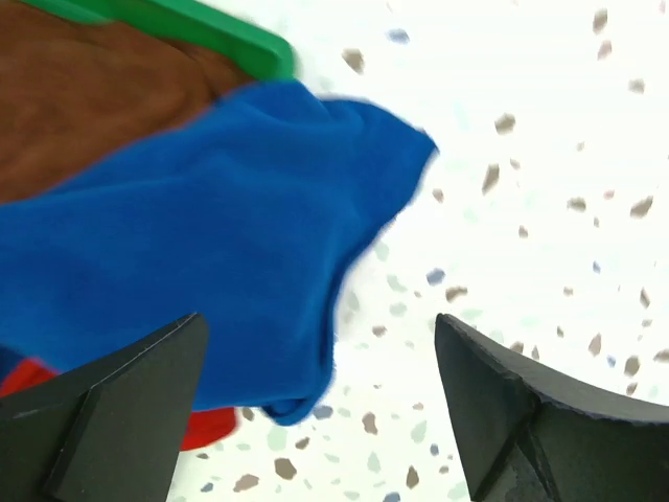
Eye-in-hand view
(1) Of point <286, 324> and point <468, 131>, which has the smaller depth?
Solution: point <286, 324>
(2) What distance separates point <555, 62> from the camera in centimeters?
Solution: 32.5 centimeters
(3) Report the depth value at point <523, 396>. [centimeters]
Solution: 7.9 centimeters
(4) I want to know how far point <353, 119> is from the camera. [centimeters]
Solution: 29.4 centimeters
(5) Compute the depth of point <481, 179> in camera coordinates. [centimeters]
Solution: 32.9 centimeters
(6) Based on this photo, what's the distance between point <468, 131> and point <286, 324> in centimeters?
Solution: 21.3 centimeters
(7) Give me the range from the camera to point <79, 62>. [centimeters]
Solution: 25.8 centimeters
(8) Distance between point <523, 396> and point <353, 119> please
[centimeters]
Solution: 25.0 centimeters
